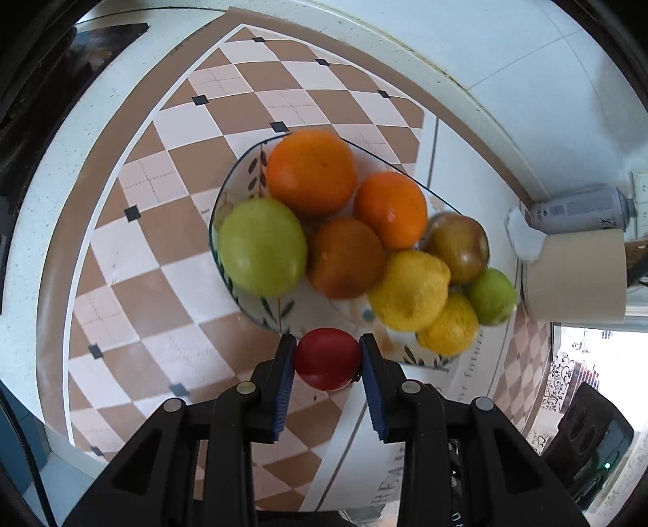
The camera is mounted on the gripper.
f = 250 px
**Question:** Am I right that pixel (154, 318) is closer to the camera than pixel (253, 136), or not? Yes or no?
**Answer:** yes

**Question:** Between pixel (197, 269) and pixel (481, 99), which is at greater depth?
**Answer:** pixel (481, 99)

**Question:** What distance is pixel (403, 282) from the camera at (inches)?
**Answer:** 6.3 inches

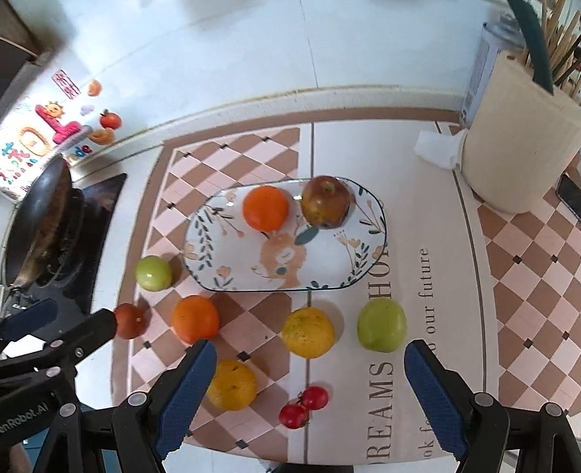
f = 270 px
**Question:** Am I right that pixel (385, 468) is closer to the camera than pixel (156, 357), or not? Yes or no?
**Answer:** no

**Question:** Between pixel (408, 463) and pixel (385, 161), which is at greater depth?
**Answer:** pixel (408, 463)

**Question:** What distance is pixel (428, 168) from the camera at (inches)?
**Answer:** 15.0 inches

